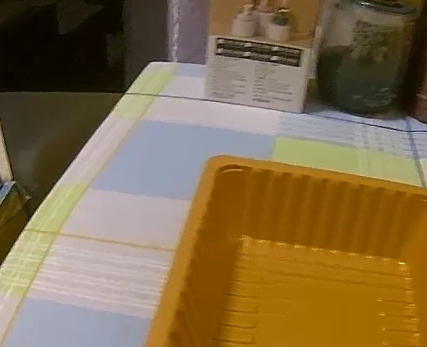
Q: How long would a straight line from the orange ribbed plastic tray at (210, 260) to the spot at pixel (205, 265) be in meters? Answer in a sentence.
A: In the real scene, the orange ribbed plastic tray at (210, 260) and the spot at pixel (205, 265) are separated by 0.011m, point to point.
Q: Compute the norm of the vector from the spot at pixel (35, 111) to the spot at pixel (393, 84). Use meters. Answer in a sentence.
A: Measured point to point, the spot at pixel (35, 111) and the spot at pixel (393, 84) are 0.694m apart.
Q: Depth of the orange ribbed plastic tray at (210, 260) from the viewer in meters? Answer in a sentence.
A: The orange ribbed plastic tray at (210, 260) lies at roughly 0.350m from the camera.
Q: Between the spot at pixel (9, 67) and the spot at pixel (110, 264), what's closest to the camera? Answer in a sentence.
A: Checking the spot at pixel (9, 67) against the spot at pixel (110, 264), the one with less depth is the spot at pixel (110, 264).
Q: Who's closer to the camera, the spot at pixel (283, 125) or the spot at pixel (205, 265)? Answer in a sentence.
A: Comparing how far the spot at pixel (283, 125) and the spot at pixel (205, 265) are from the camera, the nearer is the spot at pixel (205, 265).
